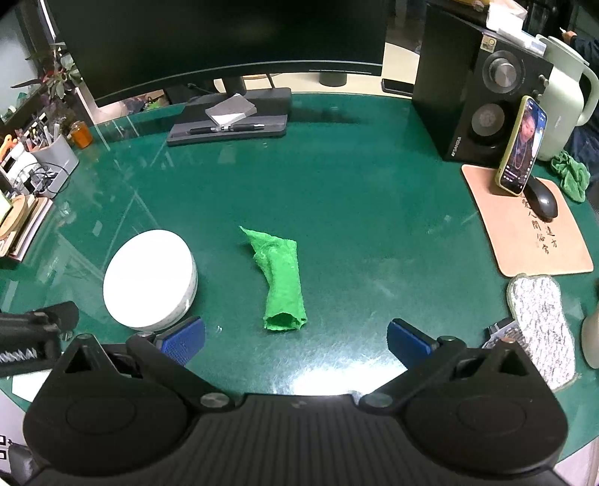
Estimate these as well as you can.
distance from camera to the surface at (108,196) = 0.390 metres
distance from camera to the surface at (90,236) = 0.350 metres
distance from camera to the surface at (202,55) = 0.326 metres
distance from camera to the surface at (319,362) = 0.251 metres
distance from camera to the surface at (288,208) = 0.347 metres
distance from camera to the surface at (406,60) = 0.739 metres
